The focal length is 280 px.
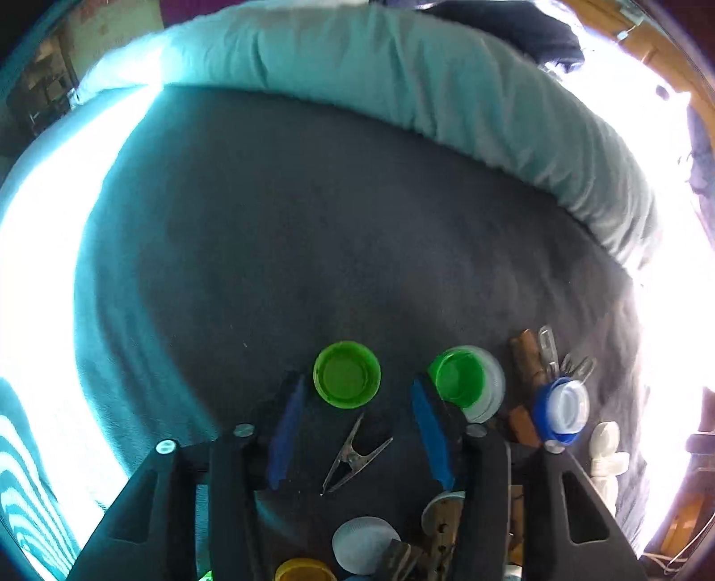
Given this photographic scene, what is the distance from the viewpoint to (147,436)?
0.111 metres

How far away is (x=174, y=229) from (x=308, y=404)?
151 mm

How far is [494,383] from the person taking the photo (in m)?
0.127

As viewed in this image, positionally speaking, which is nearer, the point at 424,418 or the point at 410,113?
the point at 424,418

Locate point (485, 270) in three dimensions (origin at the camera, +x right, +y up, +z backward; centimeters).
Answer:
(8.8, 2.6, -17.3)

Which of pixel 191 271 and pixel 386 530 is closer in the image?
pixel 386 530

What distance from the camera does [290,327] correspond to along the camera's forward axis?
146 millimetres

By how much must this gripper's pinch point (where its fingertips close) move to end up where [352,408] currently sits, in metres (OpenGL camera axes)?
(-0.002, -0.017, -0.004)

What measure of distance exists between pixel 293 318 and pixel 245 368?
0.125 feet

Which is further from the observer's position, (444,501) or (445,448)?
(444,501)

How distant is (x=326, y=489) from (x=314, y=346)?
7.7 cm

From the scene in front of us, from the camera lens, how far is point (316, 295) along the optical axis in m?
0.154

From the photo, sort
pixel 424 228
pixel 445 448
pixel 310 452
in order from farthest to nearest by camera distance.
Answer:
pixel 424 228
pixel 310 452
pixel 445 448

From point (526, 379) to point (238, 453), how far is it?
0.160 meters

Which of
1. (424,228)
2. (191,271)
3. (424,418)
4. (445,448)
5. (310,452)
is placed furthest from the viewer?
(424,228)

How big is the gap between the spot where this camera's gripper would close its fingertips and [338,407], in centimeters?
1.9

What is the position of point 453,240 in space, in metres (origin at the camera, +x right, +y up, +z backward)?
(0.067, 0.047, -0.179)

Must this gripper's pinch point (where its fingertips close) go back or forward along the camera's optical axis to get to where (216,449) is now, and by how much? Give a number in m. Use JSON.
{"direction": "back", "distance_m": 0.065}

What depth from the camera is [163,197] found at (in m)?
0.167

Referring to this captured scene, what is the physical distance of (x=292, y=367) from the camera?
0.455 ft

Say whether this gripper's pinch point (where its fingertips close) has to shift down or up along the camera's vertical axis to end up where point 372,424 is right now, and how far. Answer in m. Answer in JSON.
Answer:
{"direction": "down", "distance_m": 0.026}

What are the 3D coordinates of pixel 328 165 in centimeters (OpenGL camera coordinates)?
(-2.2, 11.0, -19.2)

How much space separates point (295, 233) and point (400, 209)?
0.075 meters

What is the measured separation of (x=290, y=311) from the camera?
0.489 feet

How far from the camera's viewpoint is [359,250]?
167mm

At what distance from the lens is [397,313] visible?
15.6 centimetres

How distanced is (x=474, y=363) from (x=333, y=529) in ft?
0.376
